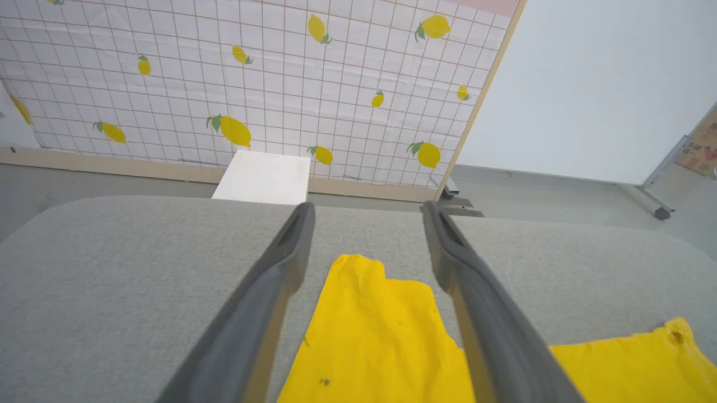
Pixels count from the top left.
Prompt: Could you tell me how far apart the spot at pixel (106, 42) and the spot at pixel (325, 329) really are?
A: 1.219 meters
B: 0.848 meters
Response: B

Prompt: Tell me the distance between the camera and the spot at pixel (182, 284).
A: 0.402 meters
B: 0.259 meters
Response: B

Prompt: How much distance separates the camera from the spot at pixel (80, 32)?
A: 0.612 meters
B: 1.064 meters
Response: A

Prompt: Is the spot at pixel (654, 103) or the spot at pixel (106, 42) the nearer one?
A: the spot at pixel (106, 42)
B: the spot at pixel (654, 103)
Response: A

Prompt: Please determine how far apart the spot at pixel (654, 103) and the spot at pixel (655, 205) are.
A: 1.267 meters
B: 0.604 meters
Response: B

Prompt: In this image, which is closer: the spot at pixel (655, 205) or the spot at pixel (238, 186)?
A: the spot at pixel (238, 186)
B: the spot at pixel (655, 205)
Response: A

